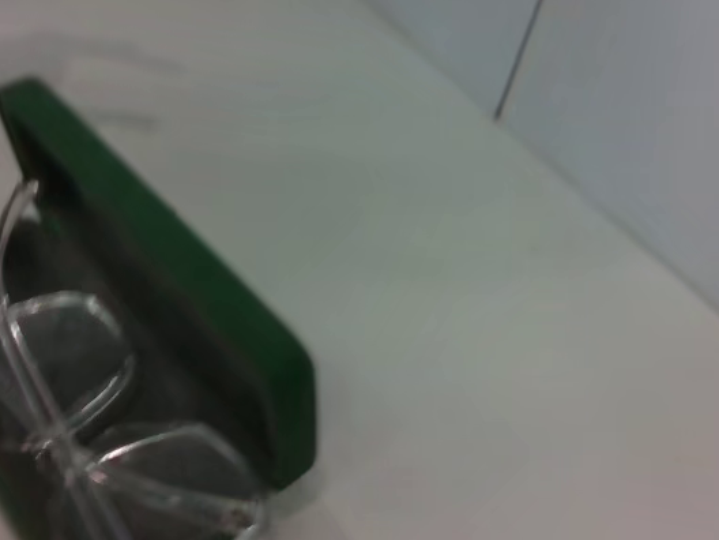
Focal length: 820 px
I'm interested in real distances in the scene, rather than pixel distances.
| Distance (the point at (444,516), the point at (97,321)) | 5.7in. |
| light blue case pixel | No light blue case in view. |
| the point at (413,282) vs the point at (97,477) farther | The point at (413,282). |
